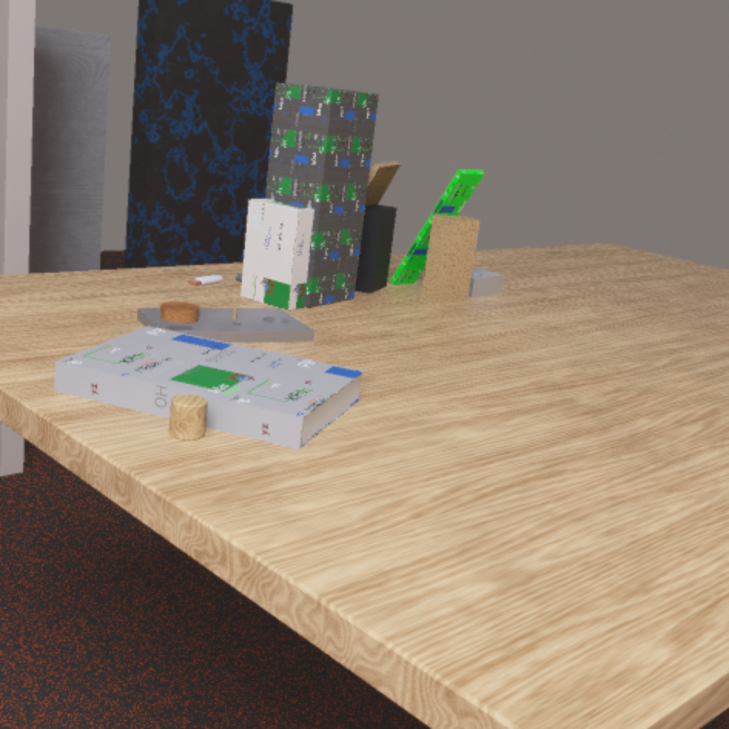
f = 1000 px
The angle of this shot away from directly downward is 74 deg.
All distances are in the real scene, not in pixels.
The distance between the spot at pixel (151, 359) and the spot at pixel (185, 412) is 4.7 in.
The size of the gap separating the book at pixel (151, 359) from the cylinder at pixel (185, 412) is 0.4 in.
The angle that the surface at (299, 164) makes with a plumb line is 0 deg.
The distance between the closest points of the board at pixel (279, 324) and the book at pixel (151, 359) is 1.3 in.
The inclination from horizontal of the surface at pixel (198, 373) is 0 deg.
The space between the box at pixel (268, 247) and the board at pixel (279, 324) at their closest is 1.6 in.
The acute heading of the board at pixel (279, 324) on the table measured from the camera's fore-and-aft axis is 60 deg.
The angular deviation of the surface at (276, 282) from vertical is 0 deg.
